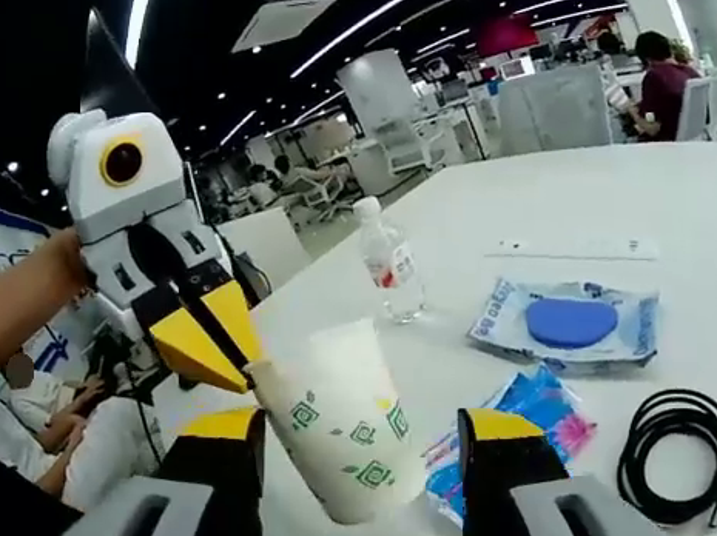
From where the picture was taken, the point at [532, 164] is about eighty-four centimetres away.
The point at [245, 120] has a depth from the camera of five hundred nine centimetres.
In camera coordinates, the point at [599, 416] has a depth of twenty centimetres.
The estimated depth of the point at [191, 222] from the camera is seventeen centimetres.
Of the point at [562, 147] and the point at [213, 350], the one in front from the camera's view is the point at [213, 350].
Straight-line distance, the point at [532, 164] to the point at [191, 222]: ninety-six centimetres.
